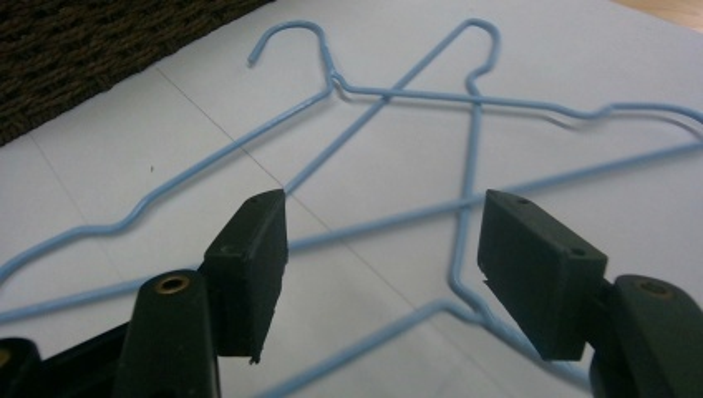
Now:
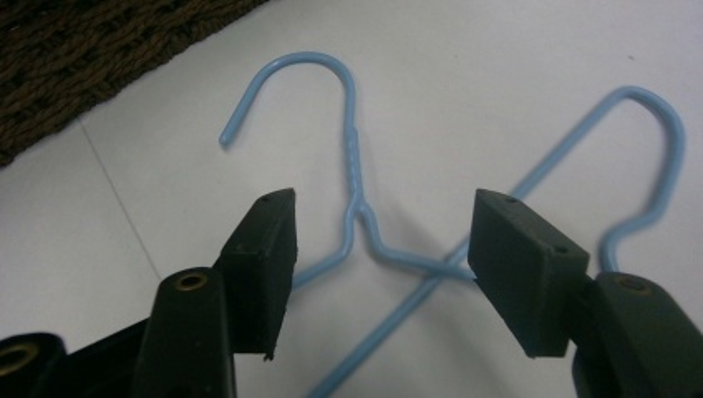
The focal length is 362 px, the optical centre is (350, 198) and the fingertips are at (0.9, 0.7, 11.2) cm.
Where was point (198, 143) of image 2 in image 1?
[233, 67]
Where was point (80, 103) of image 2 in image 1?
[157, 52]
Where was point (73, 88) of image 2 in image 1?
[157, 39]
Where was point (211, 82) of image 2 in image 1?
[237, 40]
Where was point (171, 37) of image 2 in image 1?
[211, 18]
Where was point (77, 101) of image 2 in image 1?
[156, 50]
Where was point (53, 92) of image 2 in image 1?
[146, 40]
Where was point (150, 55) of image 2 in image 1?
[199, 26]
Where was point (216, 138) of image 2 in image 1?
[244, 64]
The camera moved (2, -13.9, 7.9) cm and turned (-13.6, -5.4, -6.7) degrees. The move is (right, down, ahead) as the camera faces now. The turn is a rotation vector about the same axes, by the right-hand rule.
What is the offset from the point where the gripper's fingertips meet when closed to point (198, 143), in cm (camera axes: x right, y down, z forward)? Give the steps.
In image 1: (233, 67)
Lens distortion: small
Without the rotation = (233, 67) rotated by (13.6, 5.4, 6.7) degrees = (280, -49)
Parallax in y = -49 − 143 = -192 px
Pixels from centre = -49 − 198 = -247 px
Depth = (focal length × move down − pixels from centre × move ahead) / parallax = (362 × (-13.9) − (-247) × 7.9) / (-192) = (-5031.8 − (-1951.3)) / (-192) = -3080.5 / (-192) = 16.0 cm
Right of the camera = (x − centre x) × depth / focal length = (198 − 350) × 16.0 / 362 = -6.7 cm
Down from the camera = (y − centre y) × depth / focal length = (143 − 198) × 16.0 / 362 = -2.4 cm
Offset = (right, down, depth) − fingertips = (-6.7, -2.4, 16.0) − (0.9, 0.7, 11.2) = (-7.6, -3.1, 4.8) cm
If I closed now, would that point be between the fingertips? no
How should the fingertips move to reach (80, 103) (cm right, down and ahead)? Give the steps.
In image 1: (157, 52)
Lens distortion: small
Without the rotation = (157, 52) rotated by (13.6, 5.4, 6.7) degrees = (200, -74)
Parallax in y = -74 − 103 = -177 px
Pixels from centre = -74 − 198 = -272 px
Depth = (focal length × move down − pixels from centre × move ahead) / parallax = (362 × (-13.9) − (-272) × 7.9) / (-177) = (-5031.8 − (-2148.8)) / (-177) = -2883 / (-177) = 16.3 cm
Right of the camera = (x − centre x) × depth / focal length = (80 − 350) × 16.3 / 362 = -12.2 cm
Down from the camera = (y − centre y) × depth / focal length = (103 − 198) × 16.3 / 362 = -4.3 cm
Offset = (right, down, depth) − fingertips = (-12.2, -4.3, 16.3) − (0.9, 0.7, 11.2) = (-13.1, -5.0, 5.1) cm
If I closed now, would that point be between the fingertips? no
